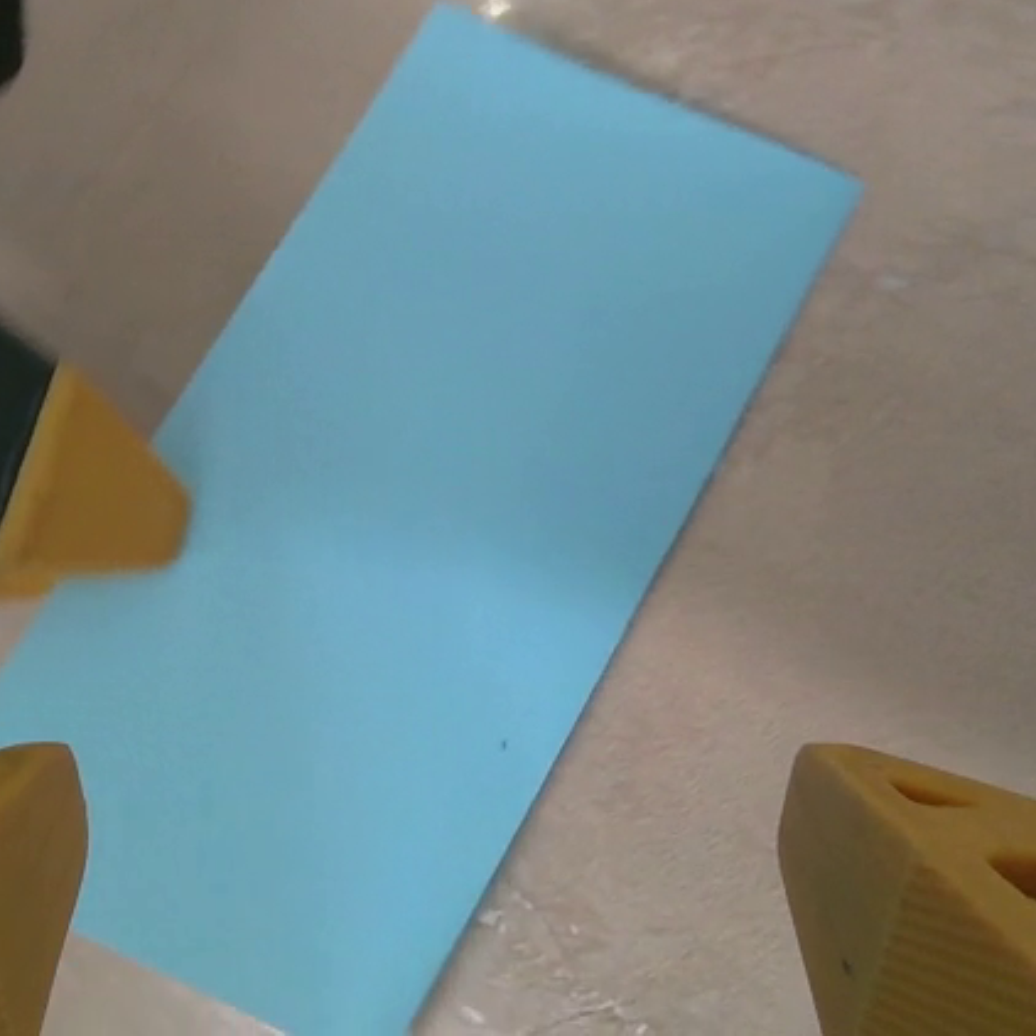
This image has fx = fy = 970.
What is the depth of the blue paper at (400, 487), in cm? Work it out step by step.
Real size ≈ 22.3 cm
Opposite edges: (141, 961), (620, 85)
Size in the image = sqrt((620 - 141)^2 + (961 - 85)^2) = 998 px
Depth = focal length * real size / size in the image = 970 * 22.3 / 998 = 21.7 cm
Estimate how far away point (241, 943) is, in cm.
20.4
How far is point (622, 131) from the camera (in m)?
0.22
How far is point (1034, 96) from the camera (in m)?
0.18
